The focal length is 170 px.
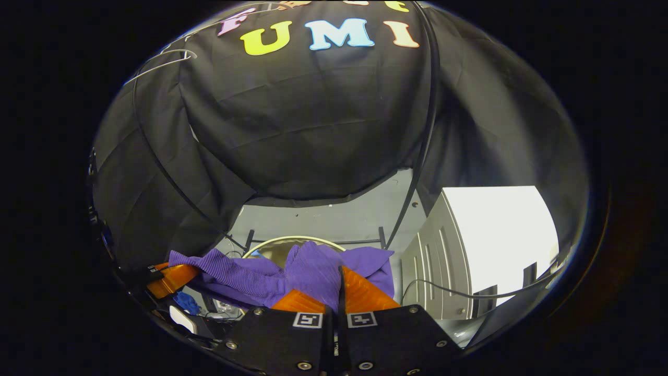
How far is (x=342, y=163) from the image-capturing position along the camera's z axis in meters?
0.971

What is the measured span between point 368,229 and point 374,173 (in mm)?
419

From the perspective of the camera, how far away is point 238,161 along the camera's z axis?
35.70 inches

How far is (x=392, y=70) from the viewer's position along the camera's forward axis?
0.641m

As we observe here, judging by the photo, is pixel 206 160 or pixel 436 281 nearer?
pixel 436 281

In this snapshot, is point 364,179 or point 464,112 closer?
point 464,112

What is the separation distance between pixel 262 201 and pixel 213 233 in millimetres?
448

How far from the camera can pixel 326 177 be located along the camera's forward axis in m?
1.018

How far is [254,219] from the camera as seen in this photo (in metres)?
1.005

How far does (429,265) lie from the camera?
16.77 inches

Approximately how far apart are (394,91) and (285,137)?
68.0cm

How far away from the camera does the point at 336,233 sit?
2.906ft

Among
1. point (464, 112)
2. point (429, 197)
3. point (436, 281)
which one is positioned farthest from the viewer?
point (429, 197)

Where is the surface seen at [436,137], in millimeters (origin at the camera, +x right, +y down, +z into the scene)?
(695, -419, 923)

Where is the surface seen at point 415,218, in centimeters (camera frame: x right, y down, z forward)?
(48.8, 17.8, 91.2)

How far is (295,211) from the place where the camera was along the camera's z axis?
1028 mm

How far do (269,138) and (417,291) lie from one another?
108.6 centimetres

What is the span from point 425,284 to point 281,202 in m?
0.989

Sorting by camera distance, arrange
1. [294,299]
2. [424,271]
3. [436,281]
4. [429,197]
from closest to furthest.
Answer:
1. [294,299]
2. [436,281]
3. [424,271]
4. [429,197]

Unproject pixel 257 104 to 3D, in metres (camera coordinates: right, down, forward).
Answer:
(-0.415, -0.532, 0.712)

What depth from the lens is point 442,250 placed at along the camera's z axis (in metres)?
0.359

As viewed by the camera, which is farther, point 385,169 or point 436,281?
point 385,169

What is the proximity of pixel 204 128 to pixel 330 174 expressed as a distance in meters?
0.885
